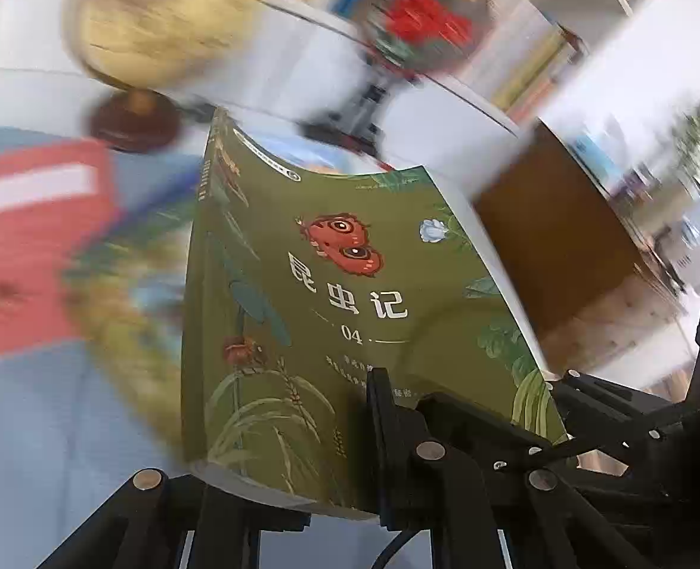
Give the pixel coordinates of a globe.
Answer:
column 157, row 7
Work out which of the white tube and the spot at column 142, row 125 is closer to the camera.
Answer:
I'd need a view that shows the white tube, and this one doesn't.
